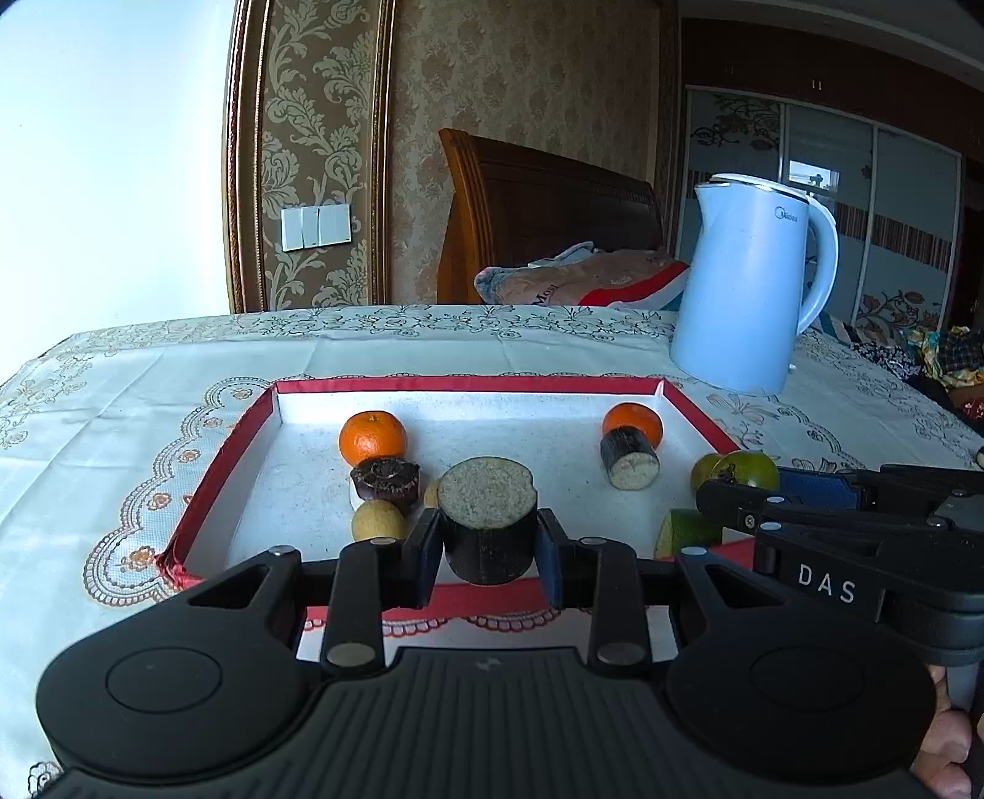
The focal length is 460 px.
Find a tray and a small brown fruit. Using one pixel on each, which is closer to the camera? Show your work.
Tray: at (228, 467), depth ~ 24.0 cm
Small brown fruit: at (377, 520), depth ~ 21.4 cm
Depths: 21.4 < 24.0
Answer: small brown fruit
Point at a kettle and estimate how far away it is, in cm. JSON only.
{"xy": [747, 283], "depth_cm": 41.2}
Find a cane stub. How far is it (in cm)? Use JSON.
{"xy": [629, 459], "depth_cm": 26.5}
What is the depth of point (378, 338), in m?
0.50
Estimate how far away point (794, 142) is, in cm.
250.2
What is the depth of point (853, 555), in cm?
8.9
